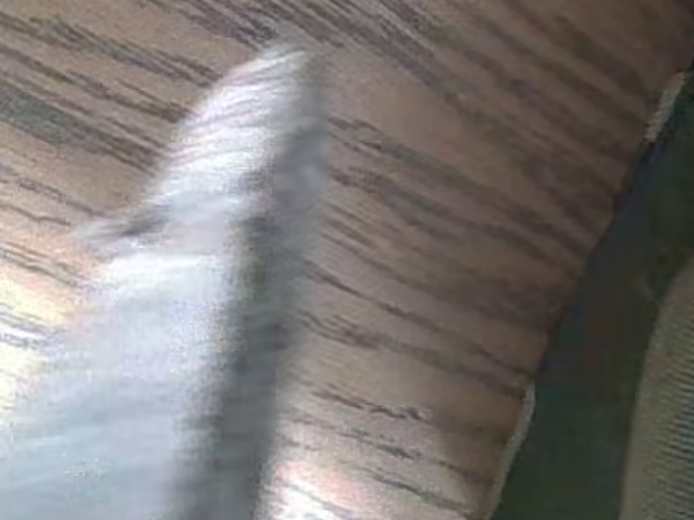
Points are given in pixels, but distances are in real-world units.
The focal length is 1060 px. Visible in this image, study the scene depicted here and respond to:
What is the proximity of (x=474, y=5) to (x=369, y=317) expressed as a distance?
0.207ft

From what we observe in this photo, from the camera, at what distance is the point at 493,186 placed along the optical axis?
7.49 inches

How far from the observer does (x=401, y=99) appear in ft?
0.579

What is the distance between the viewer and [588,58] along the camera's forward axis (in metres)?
0.178

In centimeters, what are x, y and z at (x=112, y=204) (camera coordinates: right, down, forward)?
(-3.7, -0.9, 17.9)

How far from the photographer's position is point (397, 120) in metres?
0.179

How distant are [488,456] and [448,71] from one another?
3.61 inches

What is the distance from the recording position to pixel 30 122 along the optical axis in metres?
0.168

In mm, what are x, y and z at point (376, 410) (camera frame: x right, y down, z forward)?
(6, 30, 215)

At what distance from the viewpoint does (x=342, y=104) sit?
0.175m

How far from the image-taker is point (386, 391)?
21.3 centimetres

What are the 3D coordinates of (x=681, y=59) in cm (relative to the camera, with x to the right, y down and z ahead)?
(6.0, -3.6, 18.2)

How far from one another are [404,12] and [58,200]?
6.3 cm

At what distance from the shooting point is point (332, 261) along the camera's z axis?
0.192 m

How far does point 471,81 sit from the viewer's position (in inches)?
6.98

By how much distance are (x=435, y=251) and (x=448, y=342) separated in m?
0.022
